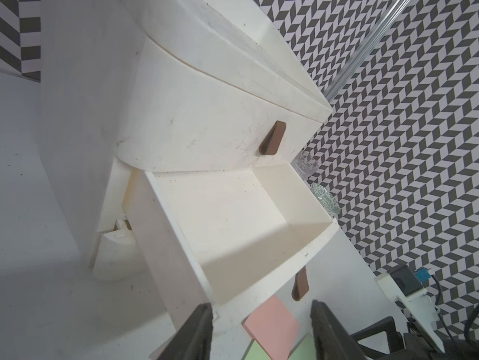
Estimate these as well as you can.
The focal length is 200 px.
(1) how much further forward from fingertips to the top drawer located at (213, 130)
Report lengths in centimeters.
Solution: Still 10.2 centimetres.
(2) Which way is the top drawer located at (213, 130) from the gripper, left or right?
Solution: Left.
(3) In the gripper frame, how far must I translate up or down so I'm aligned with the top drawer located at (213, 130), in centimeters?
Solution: It's 5.7 centimetres up.
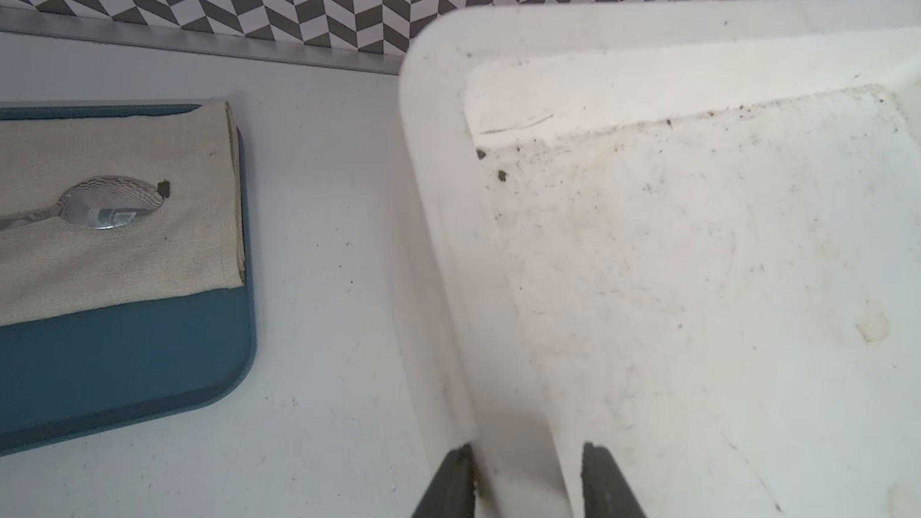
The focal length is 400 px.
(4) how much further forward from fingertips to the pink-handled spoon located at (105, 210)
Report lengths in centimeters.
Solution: Still 20.2 centimetres.
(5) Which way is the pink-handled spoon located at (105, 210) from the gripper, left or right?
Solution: Left.
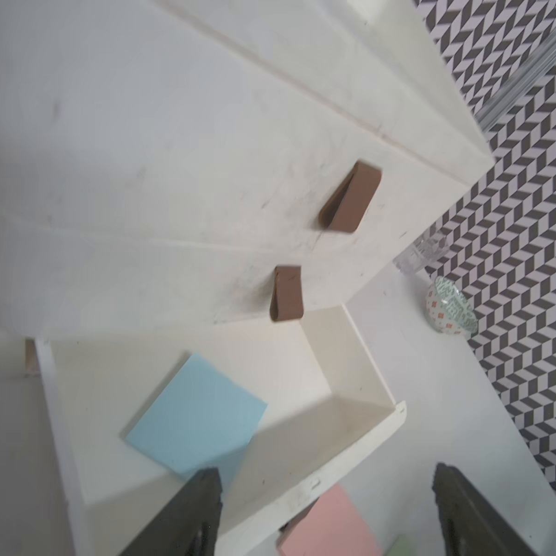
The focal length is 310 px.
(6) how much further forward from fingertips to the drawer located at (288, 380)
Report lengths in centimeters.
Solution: Still 19.3 centimetres.
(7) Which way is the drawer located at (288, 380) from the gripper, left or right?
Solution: Left.
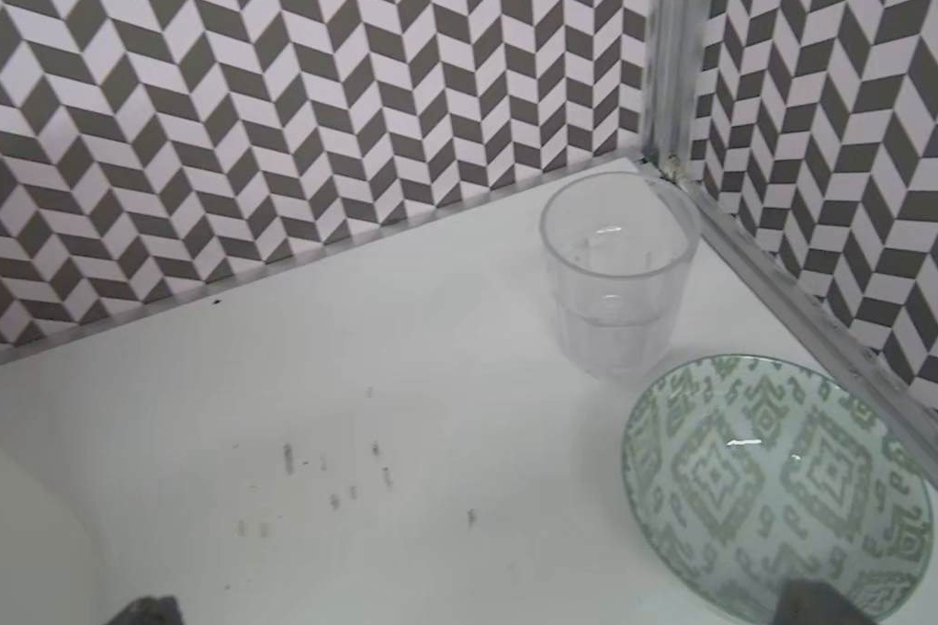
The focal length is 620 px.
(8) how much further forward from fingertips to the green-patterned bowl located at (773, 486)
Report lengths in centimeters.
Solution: Still 15.9 centimetres.
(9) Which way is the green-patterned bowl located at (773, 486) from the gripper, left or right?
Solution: Right.
